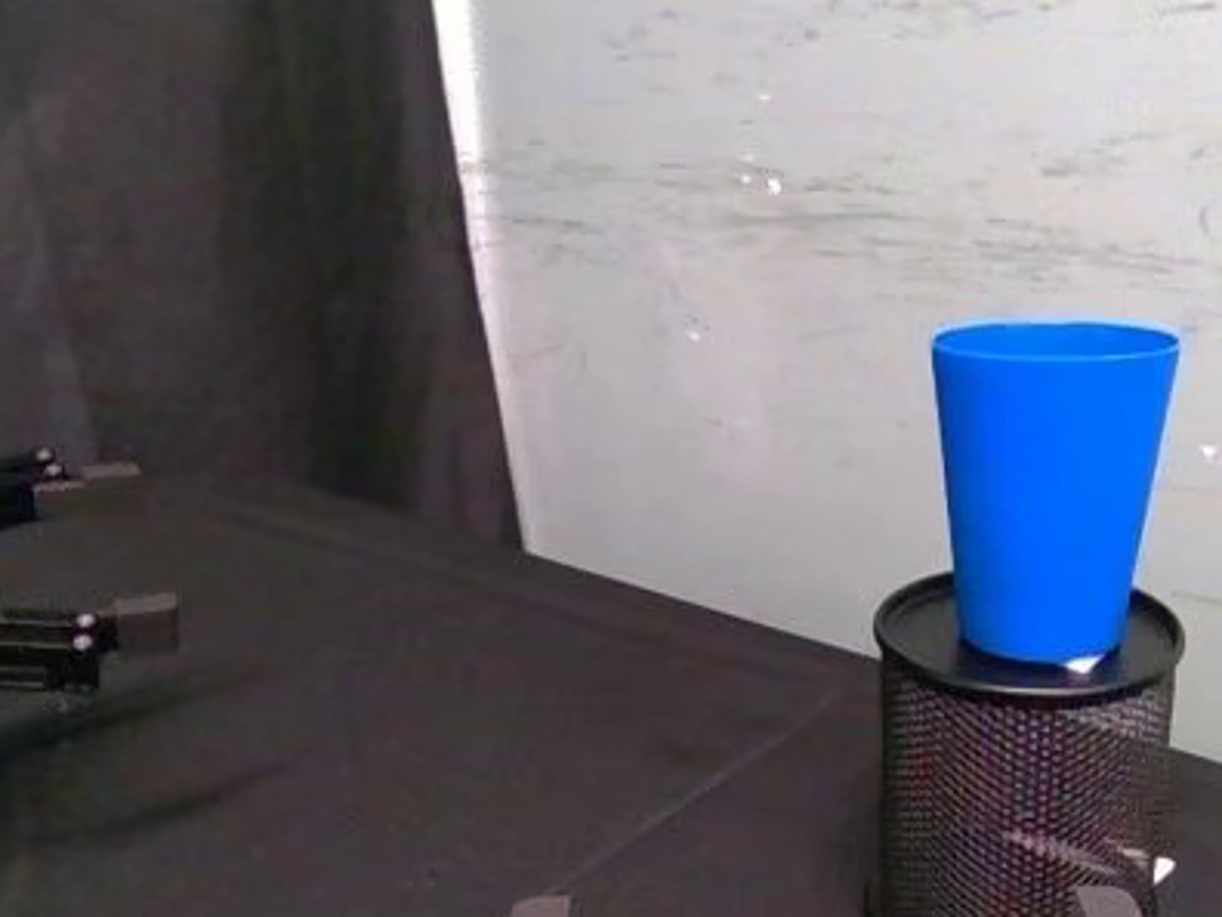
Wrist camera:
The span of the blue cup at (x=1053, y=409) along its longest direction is 9.4 centimetres.
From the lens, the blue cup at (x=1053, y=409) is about 29.0 centimetres away.
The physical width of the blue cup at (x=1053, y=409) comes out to 5.0 centimetres.
